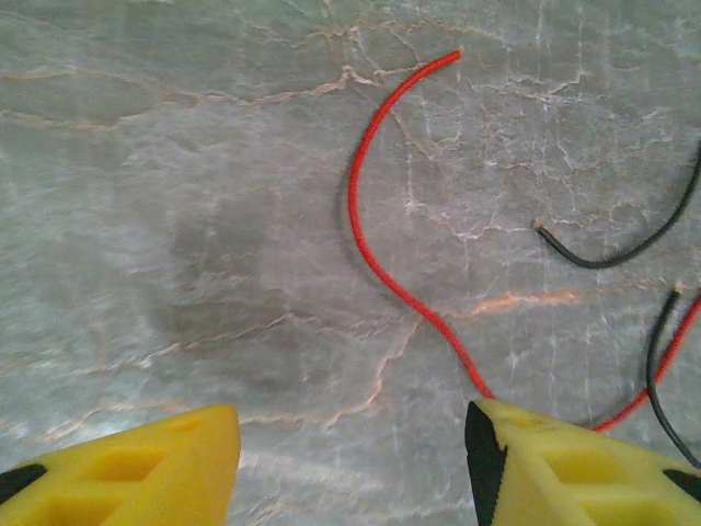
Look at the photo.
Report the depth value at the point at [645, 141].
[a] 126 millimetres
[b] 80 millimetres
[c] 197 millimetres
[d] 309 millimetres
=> c
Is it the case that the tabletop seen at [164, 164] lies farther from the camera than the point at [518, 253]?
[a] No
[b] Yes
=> a
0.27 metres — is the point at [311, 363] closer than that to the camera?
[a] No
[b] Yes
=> b
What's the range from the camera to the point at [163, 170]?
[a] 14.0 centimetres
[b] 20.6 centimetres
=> a
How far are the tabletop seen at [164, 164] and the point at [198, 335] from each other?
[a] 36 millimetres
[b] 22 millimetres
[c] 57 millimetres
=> c
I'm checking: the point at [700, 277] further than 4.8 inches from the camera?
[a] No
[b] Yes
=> b
